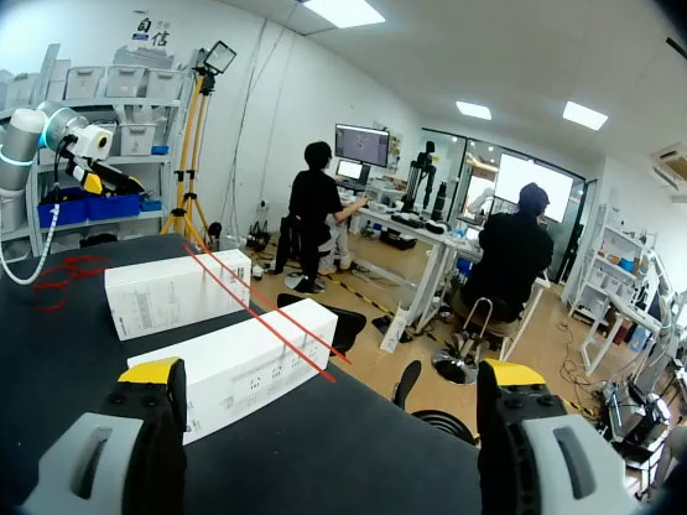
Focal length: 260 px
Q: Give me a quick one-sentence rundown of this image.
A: A wide-angle gripper view of a lab, with white boxes and thin red sticks on a dark table up front and two people in black at a workbench behind.
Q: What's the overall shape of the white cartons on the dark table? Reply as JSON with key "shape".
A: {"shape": "rectangular box"}
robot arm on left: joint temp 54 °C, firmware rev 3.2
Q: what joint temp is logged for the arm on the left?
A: 54 °C
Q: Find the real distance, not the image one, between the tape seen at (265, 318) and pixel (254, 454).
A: 0.18m
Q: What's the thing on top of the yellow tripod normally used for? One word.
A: Lighting
